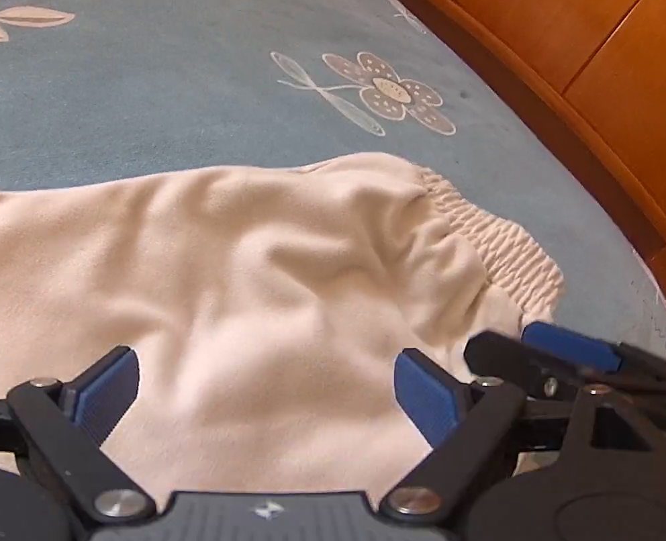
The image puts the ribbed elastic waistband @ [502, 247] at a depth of 303 millimeters.
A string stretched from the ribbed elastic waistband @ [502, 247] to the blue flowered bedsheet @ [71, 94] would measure 286 millimeters.
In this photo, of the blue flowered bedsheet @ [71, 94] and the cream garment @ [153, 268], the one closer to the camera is the cream garment.
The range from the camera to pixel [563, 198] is 586 millimeters.
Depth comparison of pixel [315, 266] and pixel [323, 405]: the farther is pixel [315, 266].
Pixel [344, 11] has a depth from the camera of 615 millimeters.
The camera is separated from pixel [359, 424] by 223 millimeters.
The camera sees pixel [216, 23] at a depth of 419 millimeters.
